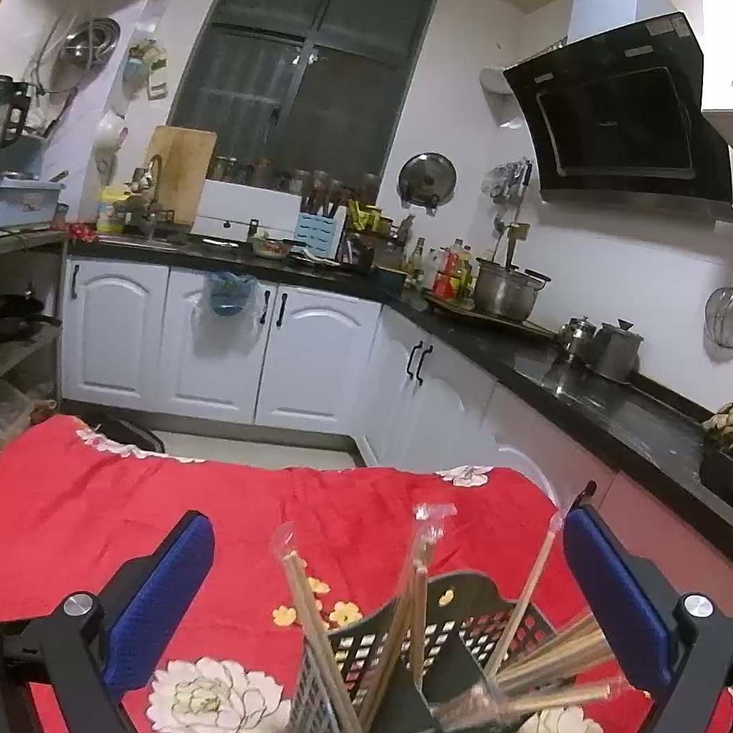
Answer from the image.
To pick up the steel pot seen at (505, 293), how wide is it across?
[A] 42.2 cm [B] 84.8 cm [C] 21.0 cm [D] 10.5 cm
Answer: C
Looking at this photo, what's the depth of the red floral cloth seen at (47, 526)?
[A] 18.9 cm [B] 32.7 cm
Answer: B
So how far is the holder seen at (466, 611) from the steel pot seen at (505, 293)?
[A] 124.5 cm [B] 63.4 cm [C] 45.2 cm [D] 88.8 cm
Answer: A
